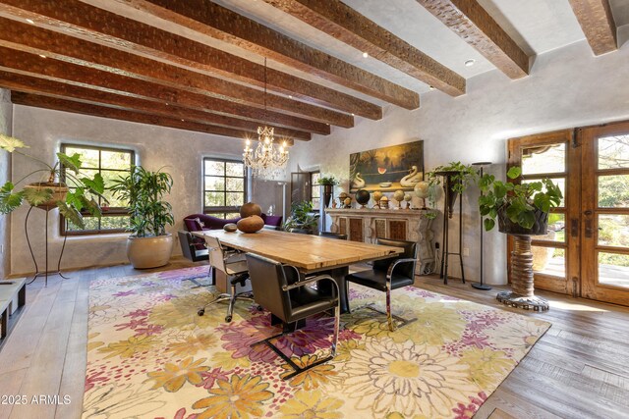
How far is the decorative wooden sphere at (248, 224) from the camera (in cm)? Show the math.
Edge pixels: (237, 228), (264, 221)
Real span ≈ 36.5 cm
Apparent span = √((264 − 237)² + (228 − 221)²) = 28 px
Focal length ≈ 270 px
Depth = focal length × real span ÷ apparent span = 270 × 36.5 ÷ 28 = 352.0 cm
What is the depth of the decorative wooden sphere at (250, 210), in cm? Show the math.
Edge pixels: (239, 210), (261, 210)
Real span ≈ 30.0 cm
Apparent span = 261 − 239 = 22 px
Depth = focal length × real span ÷ apparent span = 270 × 30.0 ÷ 22 = 368.2 cm
